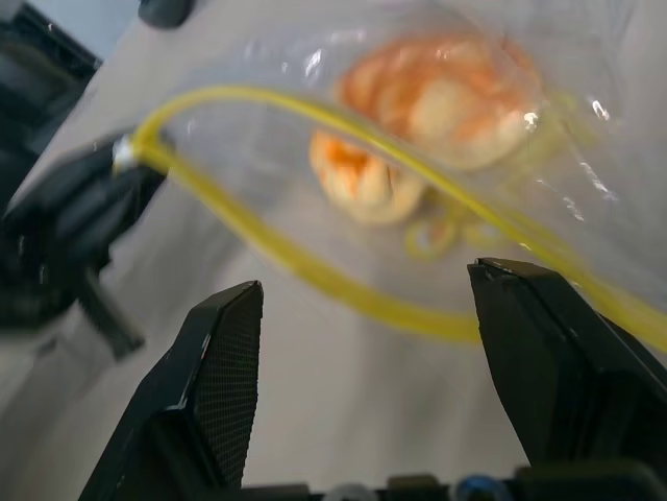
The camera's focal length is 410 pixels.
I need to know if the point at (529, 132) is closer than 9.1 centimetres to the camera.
nope
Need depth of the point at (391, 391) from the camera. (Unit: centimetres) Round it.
13 centimetres
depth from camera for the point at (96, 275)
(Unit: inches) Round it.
7 inches
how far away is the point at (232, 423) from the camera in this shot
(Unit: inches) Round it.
3 inches
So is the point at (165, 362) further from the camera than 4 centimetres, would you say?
yep
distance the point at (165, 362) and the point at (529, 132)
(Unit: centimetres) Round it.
14 centimetres
